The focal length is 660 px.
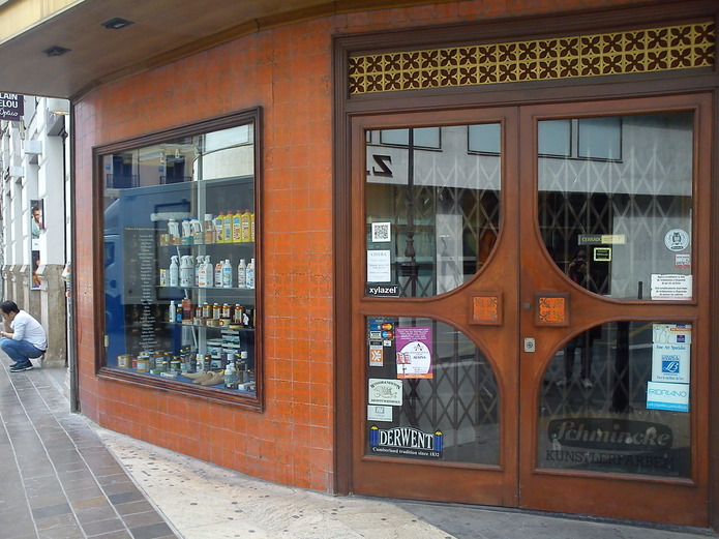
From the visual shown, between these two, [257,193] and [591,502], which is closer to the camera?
[591,502]

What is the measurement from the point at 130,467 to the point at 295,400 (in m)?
1.75

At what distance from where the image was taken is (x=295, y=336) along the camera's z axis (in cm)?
512

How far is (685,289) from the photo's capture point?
4336 mm

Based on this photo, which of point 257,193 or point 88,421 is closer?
point 257,193

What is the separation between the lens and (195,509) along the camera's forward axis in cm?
470

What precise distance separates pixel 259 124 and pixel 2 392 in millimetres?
6719

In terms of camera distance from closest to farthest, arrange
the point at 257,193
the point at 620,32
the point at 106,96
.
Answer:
the point at 620,32 → the point at 257,193 → the point at 106,96

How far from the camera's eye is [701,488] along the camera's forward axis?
428 cm

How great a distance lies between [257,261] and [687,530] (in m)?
3.61

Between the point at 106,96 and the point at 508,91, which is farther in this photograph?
the point at 106,96

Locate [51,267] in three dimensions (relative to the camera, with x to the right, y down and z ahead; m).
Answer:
(-5.52, -0.04, 11.77)

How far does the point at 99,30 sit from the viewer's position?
547 centimetres

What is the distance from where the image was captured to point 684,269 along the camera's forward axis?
4348 mm

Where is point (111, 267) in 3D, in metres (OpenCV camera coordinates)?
(-2.72, -0.02, 7.19)

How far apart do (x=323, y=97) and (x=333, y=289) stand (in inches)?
56.7

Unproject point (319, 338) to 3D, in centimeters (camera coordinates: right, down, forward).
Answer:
(-31, 53, 500)

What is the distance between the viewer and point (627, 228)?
14.7ft

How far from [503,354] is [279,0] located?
302 centimetres

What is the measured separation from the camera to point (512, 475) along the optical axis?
15.1 ft

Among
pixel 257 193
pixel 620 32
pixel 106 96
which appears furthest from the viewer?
pixel 106 96

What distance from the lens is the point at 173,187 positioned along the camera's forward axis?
657cm

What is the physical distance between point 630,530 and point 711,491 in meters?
0.58
